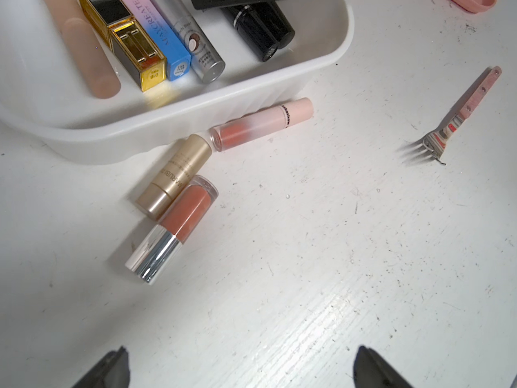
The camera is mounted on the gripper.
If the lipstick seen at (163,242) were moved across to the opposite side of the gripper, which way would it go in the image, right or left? Right
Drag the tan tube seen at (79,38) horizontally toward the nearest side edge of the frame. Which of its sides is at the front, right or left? Left
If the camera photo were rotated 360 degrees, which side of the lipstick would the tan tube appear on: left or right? Left
